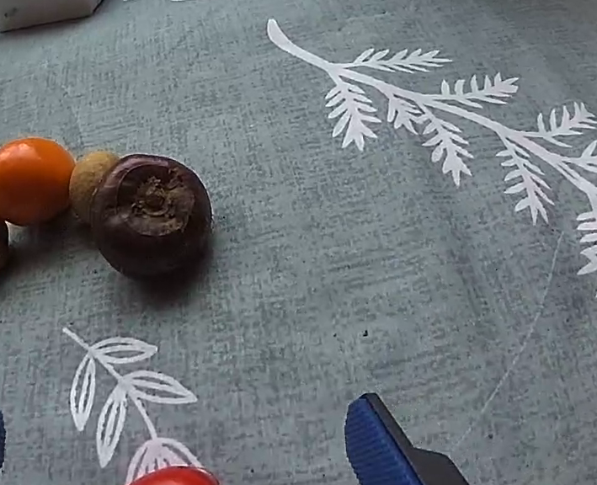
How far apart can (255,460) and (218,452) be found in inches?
0.43

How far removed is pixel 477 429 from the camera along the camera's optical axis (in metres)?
0.134

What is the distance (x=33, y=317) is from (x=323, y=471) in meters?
0.116

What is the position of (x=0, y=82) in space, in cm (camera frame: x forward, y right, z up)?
(26.8, -17.6, 10.2)

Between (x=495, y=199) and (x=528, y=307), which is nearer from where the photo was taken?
(x=528, y=307)

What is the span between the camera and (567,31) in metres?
0.249

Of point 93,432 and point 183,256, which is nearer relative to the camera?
point 93,432

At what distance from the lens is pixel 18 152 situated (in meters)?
0.179

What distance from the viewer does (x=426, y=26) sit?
256mm

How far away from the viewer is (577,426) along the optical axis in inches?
5.12

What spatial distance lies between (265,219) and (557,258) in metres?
0.105

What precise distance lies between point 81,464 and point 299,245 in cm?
10.0

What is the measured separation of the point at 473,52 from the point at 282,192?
13.2cm

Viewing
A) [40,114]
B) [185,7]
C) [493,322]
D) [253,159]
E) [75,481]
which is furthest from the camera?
[185,7]

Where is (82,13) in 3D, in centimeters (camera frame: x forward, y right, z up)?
(32.0, -14.5, 16.5)

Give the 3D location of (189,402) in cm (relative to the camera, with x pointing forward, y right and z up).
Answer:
(14.6, -3.1, -4.7)

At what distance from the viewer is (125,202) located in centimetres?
16.3

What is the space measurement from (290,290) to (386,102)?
99mm

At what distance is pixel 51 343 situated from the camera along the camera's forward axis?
0.534ft

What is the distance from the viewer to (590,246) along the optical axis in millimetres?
166

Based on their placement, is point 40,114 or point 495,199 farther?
point 40,114

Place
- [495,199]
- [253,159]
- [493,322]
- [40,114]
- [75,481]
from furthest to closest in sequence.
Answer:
[40,114] → [253,159] → [495,199] → [493,322] → [75,481]

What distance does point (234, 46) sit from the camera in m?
0.257
